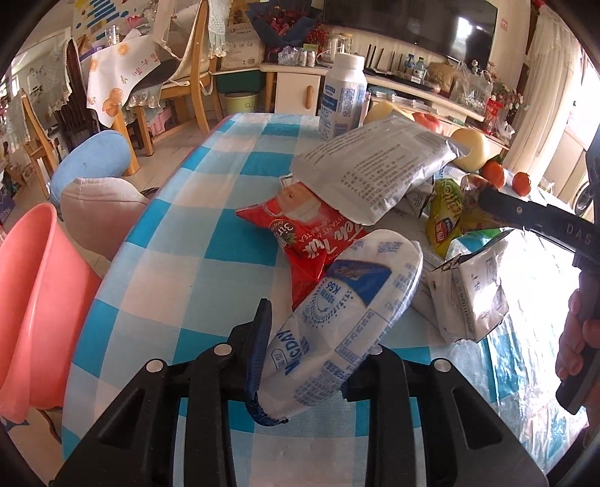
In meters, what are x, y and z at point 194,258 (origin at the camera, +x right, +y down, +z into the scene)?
(-0.083, 0.008, 0.164)

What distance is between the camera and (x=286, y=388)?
6.6 centimetres

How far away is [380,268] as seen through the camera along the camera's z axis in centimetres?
7.0

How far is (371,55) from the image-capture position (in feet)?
3.51

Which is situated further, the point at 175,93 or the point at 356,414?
the point at 175,93

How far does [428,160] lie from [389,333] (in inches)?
5.15

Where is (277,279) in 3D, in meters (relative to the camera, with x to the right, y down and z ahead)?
(-0.017, 0.022, 0.160)

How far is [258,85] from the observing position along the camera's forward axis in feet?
3.64

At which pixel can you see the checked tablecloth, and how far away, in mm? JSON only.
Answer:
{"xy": [210, 210], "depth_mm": 199}

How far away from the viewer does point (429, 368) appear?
0.06m

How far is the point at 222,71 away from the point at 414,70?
1.21 meters

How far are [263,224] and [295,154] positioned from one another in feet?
0.51

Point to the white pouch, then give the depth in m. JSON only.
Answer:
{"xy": [338, 311], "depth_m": 0.071}

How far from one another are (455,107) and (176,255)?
5.365 feet

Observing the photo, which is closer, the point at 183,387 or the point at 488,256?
the point at 183,387

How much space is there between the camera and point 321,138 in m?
0.32

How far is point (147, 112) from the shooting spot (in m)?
0.99

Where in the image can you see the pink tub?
[34, 300]

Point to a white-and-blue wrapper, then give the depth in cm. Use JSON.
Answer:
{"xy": [349, 296], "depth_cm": 7.2}

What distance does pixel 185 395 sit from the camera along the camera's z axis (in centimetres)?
6.1

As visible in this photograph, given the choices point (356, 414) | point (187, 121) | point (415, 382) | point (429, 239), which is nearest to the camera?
point (415, 382)
